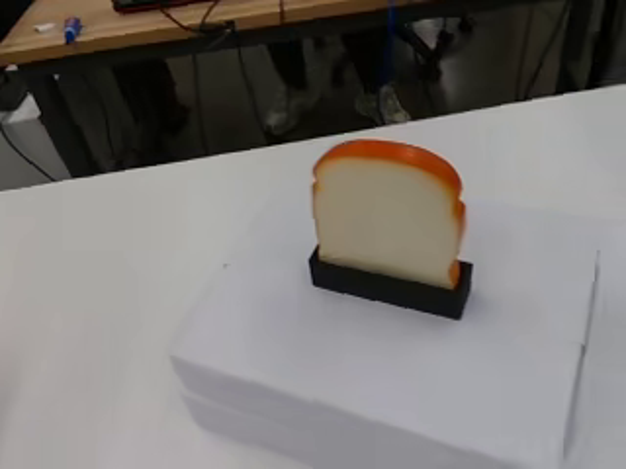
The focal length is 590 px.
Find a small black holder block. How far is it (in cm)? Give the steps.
Pixel: (390, 284)
Opposite edges: (312, 275), (467, 291)
Size in the image = √((467 - 312)² + (291 - 275)²) = 156 px
Physical size ≈ 11.6 cm
Depth = focal length · physical size / size in the image = 590 · 11.6 / 156 = 43.9 cm
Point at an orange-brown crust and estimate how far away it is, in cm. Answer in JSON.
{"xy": [392, 153], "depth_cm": 35.8}
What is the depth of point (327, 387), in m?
0.408
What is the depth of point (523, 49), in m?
2.411
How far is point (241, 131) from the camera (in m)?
2.320
